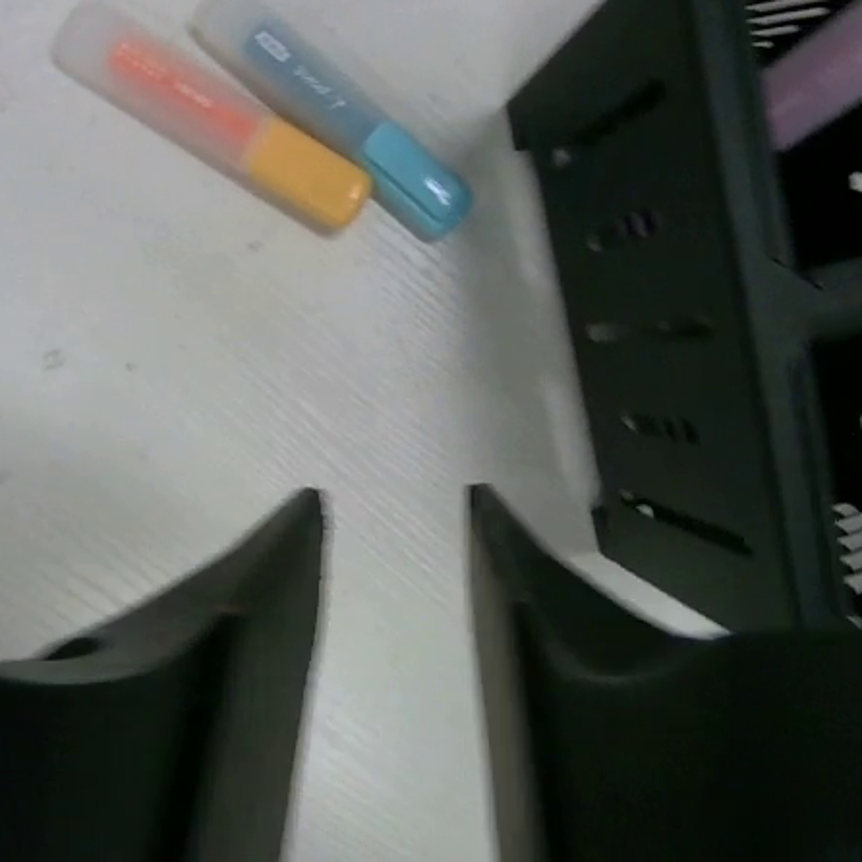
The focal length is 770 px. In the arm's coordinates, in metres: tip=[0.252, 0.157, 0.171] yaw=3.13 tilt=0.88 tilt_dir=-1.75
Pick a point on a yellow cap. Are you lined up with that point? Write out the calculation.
Yellow cap: at (292, 165)
Spot straight below the gripper: (337, 448)
Error right in the image ≈ -0.016 m
Error up in the image ≈ 0.103 m
Image right, in the arm's axes = (cos(yaw), sin(yaw)) = (cos(3.13), sin(3.13)) = (-1.000, 0.012)
Image up, in the arm's axes = (-sin(yaw), cos(yaw)) = (-0.012, -1.000)
Move = error right × image right + error up × image up = -0.016 × (-1.000, 0.012) + 0.103 × (-0.012, -1.000) = (0.015, -0.103) m
New position = tip + move = (0.252, 0.157) + (0.015, -0.103) = (0.267, 0.054) m
Distance to move = √(0.015² + (-0.103)²) = 0.104 m
Lined up (within 0.02 m)? 0.104 ≥ 0.02, so no
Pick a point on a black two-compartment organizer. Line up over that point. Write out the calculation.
Black two-compartment organizer: at (799, 321)
Spot straight below the gripper: (337, 448)
Error right in the image ≈ 0.104 m
Error up in the image ≈ 0.037 m
Image right, in the arm's axes = (cos(yaw), sin(yaw)) = (cos(3.13), sin(3.13)) = (-1.000, 0.012)
Image up, in the arm's axes = (-sin(yaw), cos(yaw)) = (-0.012, -1.000)
Move = error right × image right + error up × image up = 0.104 × (-1.000, 0.012) + 0.037 × (-0.012, -1.000) = (-0.104, -0.036) m
New position = tip + move = (0.252, 0.157) + (-0.104, -0.036) = (0.148, 0.121) m
Distance to move = √((-0.104)² + (-0.036)²) = 0.110 m
Lined up already (within 0.02 m)? 0.110 ≥ 0.02, so no
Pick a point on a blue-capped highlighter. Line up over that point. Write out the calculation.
Blue-capped highlighter: at (240, 31)
Spot straight below the gripper: (337, 448)
Error right in the image ≈ -0.034 m
Error up in the image ≈ 0.152 m
Image right, in the arm's axes = (cos(yaw), sin(yaw)) = (cos(3.13), sin(3.13)) = (-1.000, 0.012)
Image up, in the arm's axes = (-sin(yaw), cos(yaw)) = (-0.012, -1.000)
Move = error right × image right + error up × image up = -0.034 × (-1.000, 0.012) + 0.152 × (-0.012, -1.000) = (0.032, -0.152) m
New position = tip + move = (0.252, 0.157) + (0.032, -0.152) = (0.284, 0.005) m
Distance to move = √(0.032² + (-0.152)²) = 0.155 m
Lined up already (within 0.02 m)? 0.155 ≥ 0.02, so no
